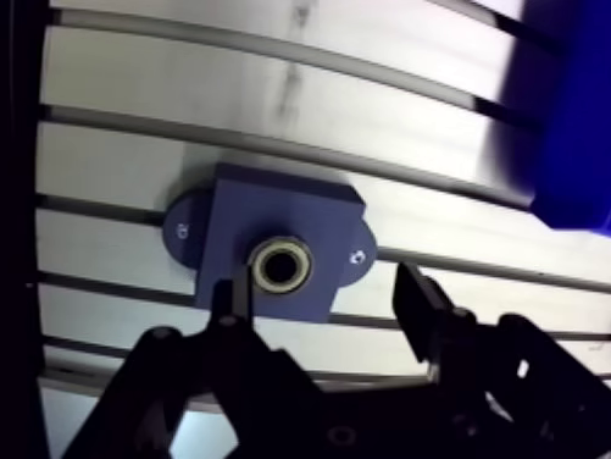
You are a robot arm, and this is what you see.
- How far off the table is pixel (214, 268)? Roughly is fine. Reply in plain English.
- Measured up from the table, pixel (214, 268) is at 3 cm.
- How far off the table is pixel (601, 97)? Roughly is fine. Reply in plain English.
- Relative to the table, the height of pixel (601, 97) is 4 cm.
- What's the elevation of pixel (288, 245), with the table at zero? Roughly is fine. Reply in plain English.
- Pixel (288, 245) is 3 cm above the table.
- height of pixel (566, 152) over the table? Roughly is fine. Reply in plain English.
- Pixel (566, 152) is 3 cm above the table.
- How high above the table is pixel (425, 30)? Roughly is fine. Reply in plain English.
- Measured up from the table, pixel (425, 30) is at 0 cm.
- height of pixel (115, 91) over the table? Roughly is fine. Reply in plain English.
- Relative to the table, the height of pixel (115, 91) is 0 cm.
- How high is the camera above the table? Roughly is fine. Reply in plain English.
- The camera is 23 cm above the table.
